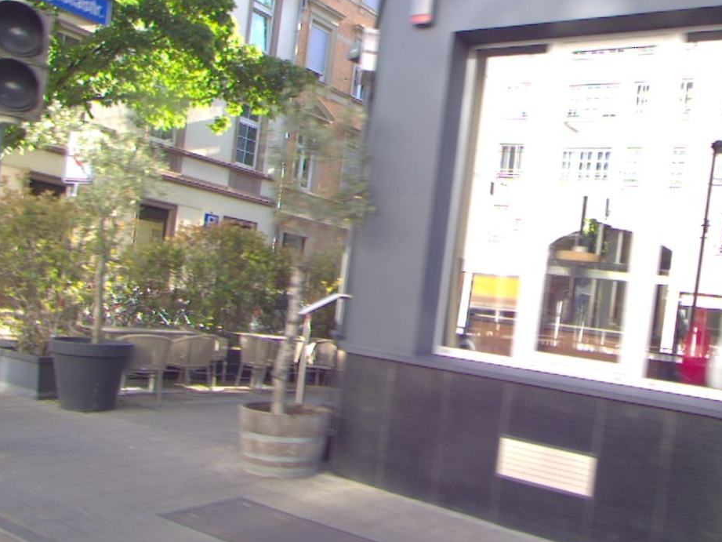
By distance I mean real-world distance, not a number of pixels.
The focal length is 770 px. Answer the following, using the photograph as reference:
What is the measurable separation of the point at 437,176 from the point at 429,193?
145mm

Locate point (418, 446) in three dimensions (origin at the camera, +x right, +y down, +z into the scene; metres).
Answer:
(0.41, 1.22, 5.54)

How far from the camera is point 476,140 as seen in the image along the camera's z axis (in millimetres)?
6279

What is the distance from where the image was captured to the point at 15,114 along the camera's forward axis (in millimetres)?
6011

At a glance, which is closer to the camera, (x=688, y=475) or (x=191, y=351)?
(x=688, y=475)

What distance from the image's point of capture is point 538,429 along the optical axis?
496cm

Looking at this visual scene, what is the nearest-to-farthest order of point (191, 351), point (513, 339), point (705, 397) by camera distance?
point (705, 397) < point (513, 339) < point (191, 351)

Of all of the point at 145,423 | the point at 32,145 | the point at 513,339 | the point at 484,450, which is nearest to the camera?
the point at 484,450

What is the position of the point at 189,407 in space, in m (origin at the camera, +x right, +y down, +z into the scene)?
(-1.89, 1.50, 9.19)

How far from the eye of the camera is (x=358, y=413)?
19.6ft

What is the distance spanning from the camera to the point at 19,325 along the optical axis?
9207 mm

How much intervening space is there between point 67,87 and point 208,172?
9.67 metres

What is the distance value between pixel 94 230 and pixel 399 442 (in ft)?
16.2

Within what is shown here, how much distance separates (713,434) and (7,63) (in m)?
5.22

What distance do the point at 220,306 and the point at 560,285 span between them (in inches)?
199

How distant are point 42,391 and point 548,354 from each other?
19.2 ft

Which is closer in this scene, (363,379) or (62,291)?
(363,379)

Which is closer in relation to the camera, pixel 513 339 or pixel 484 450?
pixel 484 450

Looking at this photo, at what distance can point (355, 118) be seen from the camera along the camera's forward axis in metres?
6.14

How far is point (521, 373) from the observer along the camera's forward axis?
528cm

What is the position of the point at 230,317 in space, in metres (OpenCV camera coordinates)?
(-2.02, 0.74, 13.00)

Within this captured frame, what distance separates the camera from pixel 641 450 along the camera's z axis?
14.6 ft

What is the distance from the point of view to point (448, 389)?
5.43 m
